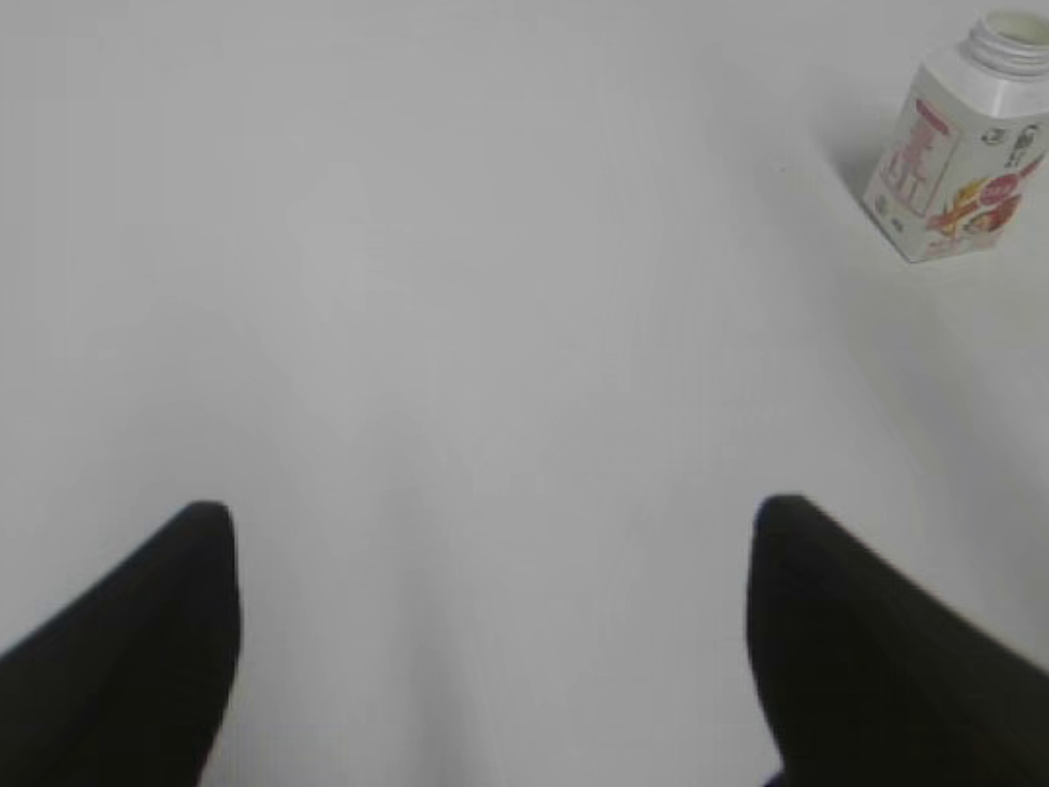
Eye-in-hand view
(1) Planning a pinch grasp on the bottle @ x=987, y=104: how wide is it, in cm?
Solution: It measures about 6.3 centimeters.
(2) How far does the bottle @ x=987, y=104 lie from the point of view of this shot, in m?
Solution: Estimated at 0.412 meters.
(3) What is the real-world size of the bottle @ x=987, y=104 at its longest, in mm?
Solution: Around 120 millimeters, longest side.
